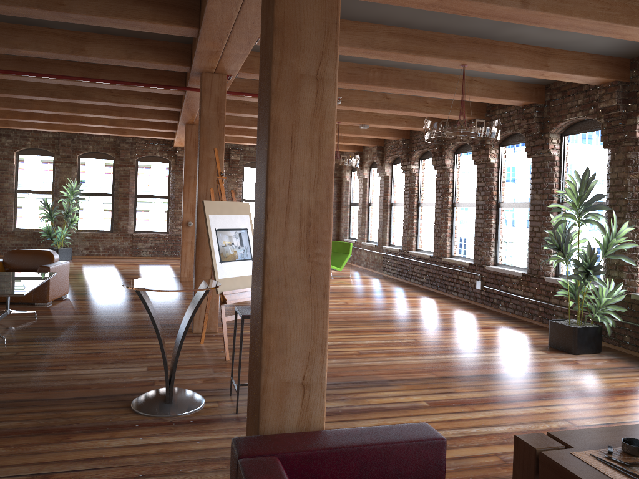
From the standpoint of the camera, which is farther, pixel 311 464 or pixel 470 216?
pixel 470 216

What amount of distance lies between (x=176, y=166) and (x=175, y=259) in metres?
2.59

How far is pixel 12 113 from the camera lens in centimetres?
1120

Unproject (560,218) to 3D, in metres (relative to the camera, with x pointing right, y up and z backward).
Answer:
(2.78, -0.05, -6.40)

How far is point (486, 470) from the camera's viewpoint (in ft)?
10.8

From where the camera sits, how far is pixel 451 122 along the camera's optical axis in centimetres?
560

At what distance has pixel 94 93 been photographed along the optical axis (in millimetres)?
8894

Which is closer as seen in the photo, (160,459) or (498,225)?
(160,459)

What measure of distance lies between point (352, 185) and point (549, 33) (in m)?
10.7

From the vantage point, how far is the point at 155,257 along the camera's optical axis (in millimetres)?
15253

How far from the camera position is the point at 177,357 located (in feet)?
13.2

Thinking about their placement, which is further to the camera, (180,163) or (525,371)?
(180,163)

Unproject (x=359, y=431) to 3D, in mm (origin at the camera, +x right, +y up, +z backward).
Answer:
(168, -906, -2303)

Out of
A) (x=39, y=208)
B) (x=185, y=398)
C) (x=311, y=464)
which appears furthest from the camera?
(x=39, y=208)

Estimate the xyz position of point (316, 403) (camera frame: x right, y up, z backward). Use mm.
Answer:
(-15, -806, -2345)

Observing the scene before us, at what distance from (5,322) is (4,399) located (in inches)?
117

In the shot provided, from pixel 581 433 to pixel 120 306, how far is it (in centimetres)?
689

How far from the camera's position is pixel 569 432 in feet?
8.17

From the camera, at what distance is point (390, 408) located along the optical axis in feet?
14.0

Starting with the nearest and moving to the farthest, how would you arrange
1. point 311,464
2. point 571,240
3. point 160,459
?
point 311,464, point 160,459, point 571,240

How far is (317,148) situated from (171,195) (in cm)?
1370

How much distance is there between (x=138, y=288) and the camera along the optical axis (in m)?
3.85

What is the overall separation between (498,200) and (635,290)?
10.1 feet
